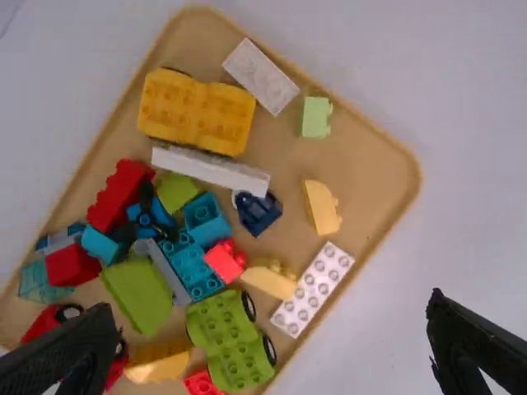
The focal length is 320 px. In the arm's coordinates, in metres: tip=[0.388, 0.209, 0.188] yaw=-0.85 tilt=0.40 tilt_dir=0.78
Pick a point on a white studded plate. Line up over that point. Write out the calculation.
White studded plate: pixel (313, 288)
Spot straight below the gripper: (277, 223)
Gap right in the image ≈ 0.034 m
Gap up in the image ≈ -0.062 m
Image right, in the arm's axes = (cos(yaw), sin(yaw)) = (cos(-0.85), sin(-0.85)) = (0.660, -0.751)
Image up, in the arm's axes = (-sin(yaw), cos(yaw)) = (0.751, 0.660)
Move = gap right · image right + gap up · image up = 0.034 · (0.660, -0.751) + (-0.062) · (0.751, 0.660) = (-0.024, -0.066) m
New position = tip + move = (0.388, 0.209) + (-0.024, -0.066) = (0.364, 0.143) m
Distance to move = √((-0.024)² + (-0.066)²) = 0.070 m
Lined up before moving (within 0.02 m)? 0.070 ≥ 0.02, so no
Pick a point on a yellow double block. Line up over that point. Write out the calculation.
Yellow double block: pixel (198, 111)
Spot straight below the gripper: (277, 223)
Gap right in the image ≈ -0.066 m
Gap up in the image ≈ 0.101 m
Image right, in the arm's axes = (cos(yaw), sin(yaw)) = (cos(-0.85), sin(-0.85)) = (0.660, -0.751)
Image up, in the arm's axes = (-sin(yaw), cos(yaw)) = (0.751, 0.660)
Move = gap right · image right + gap up · image up = -0.066 · (0.660, -0.751) + 0.101 · (0.751, 0.660) = (0.032, 0.116) m
New position = tip + move = (0.388, 0.209) + (0.032, 0.116) = (0.420, 0.325) m
Distance to move = √(0.032² + 0.116²) = 0.120 m
Lined up before moving (within 0.02 m)? 0.120 ≥ 0.02, so no
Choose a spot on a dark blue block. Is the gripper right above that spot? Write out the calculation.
Dark blue block: pixel (257, 211)
Spot straight below the gripper: (277, 223)
Gap right in the image ≈ -0.017 m
Gap up in the image ≈ 0.015 m
Image right, in the arm's axes = (cos(yaw), sin(yaw)) = (cos(-0.85), sin(-0.85)) = (0.660, -0.751)
Image up, in the arm's axes = (-sin(yaw), cos(yaw)) = (0.751, 0.660)
Move = gap right · image right + gap up · image up = -0.017 · (0.660, -0.751) + 0.015 · (0.751, 0.660) = (0.000, 0.023) m
New position = tip + move = (0.388, 0.209) + (0.000, 0.023) = (0.388, 0.232) m
Distance to move = √(0.000² + 0.023²) = 0.023 m
Lined up (within 0.02 m)? 0.023 ≥ 0.02, so no
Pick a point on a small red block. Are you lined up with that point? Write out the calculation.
Small red block: pixel (225, 259)
Spot straight below the gripper: (277, 223)
Gap right in the image ≈ -0.045 m
Gap up in the image ≈ -0.027 m
Image right, in the arm's axes = (cos(yaw), sin(yaw)) = (cos(-0.85), sin(-0.85)) = (0.660, -0.751)
Image up, in the arm's axes = (-sin(yaw), cos(yaw)) = (0.751, 0.660)
Move = gap right · image right + gap up · image up = -0.045 · (0.660, -0.751) + (-0.027) · (0.751, 0.660) = (-0.050, 0.016) m
New position = tip + move = (0.388, 0.209) + (-0.050, 0.016) = (0.338, 0.225) m
Distance to move = √((-0.050)² + 0.016²) = 0.052 m
Lined up (within 0.02 m)? 0.052 ≥ 0.02, so no
